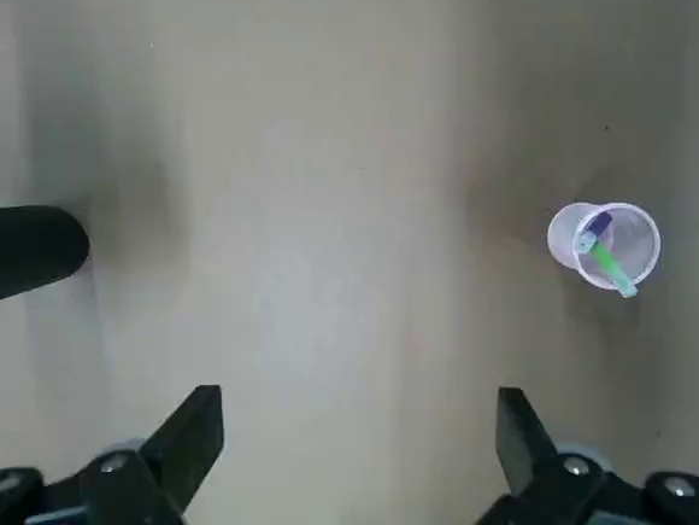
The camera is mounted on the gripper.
distance from fingertips to the green pen at <609, 266>: 40.8 cm
